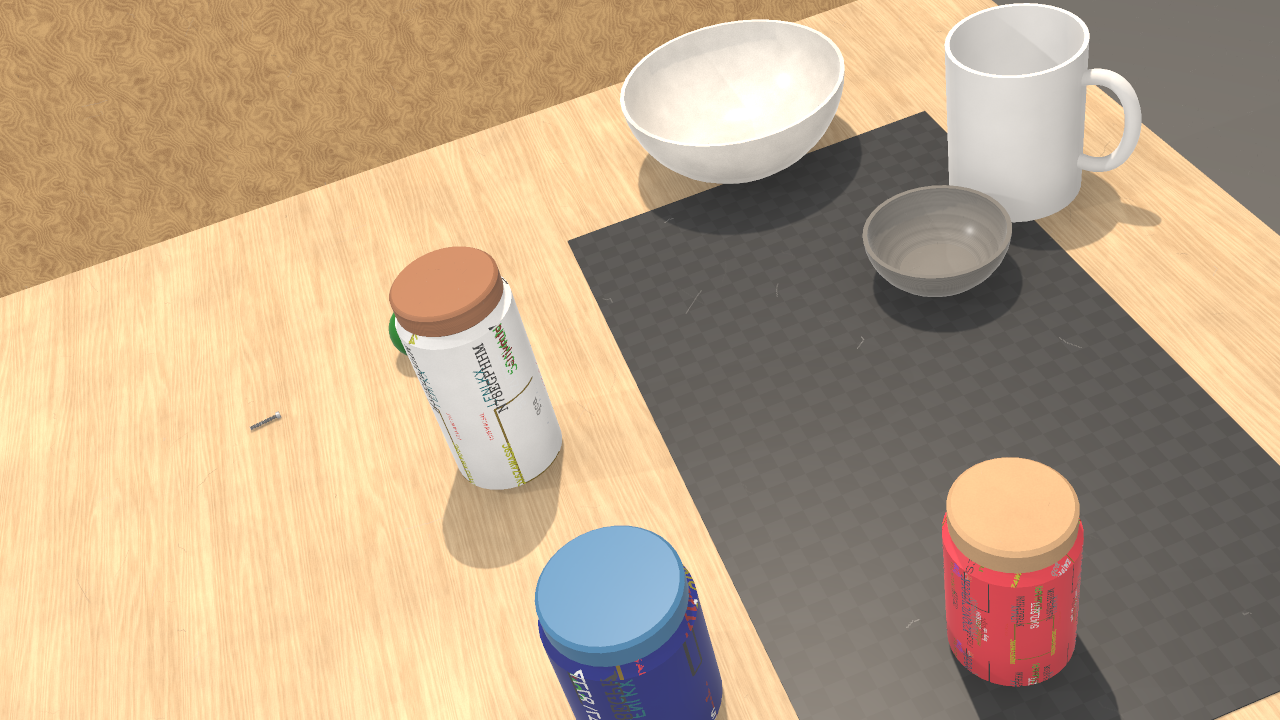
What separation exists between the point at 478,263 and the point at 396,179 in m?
0.37

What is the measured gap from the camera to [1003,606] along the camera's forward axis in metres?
0.56

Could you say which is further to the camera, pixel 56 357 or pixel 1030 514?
pixel 56 357

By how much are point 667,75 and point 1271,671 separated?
1.983 ft

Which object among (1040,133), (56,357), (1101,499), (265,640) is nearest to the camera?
(1101,499)

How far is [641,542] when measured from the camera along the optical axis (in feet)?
1.92

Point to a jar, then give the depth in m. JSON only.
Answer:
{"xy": [476, 366], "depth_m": 0.688}

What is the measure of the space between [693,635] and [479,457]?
21.5cm

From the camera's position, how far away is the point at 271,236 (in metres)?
1.01

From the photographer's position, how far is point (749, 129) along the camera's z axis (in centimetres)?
97.7

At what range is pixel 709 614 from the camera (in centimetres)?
67.2

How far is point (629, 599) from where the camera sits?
0.56m

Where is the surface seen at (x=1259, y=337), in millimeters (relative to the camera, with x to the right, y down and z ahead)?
(362, -13, 734)

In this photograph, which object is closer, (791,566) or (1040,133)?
(791,566)

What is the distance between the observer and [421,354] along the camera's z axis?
0.69 meters

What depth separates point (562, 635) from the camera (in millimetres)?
557

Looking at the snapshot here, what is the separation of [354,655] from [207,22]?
615 mm

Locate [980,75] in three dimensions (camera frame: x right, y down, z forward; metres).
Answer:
(0.211, -0.176, 0.778)
